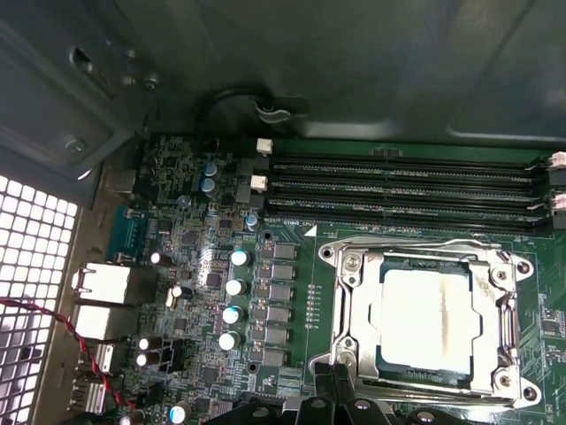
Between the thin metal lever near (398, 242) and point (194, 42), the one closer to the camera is point (194, 42).
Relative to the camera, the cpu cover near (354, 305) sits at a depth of 0.167 m.
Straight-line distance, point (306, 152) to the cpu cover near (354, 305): 0.083 m.
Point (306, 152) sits 0.189 m from the camera.
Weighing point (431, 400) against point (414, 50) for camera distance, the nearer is point (414, 50).
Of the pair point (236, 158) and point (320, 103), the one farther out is point (236, 158).
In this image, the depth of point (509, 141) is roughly 0.174 m.
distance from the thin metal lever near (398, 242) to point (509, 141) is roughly 0.076 m
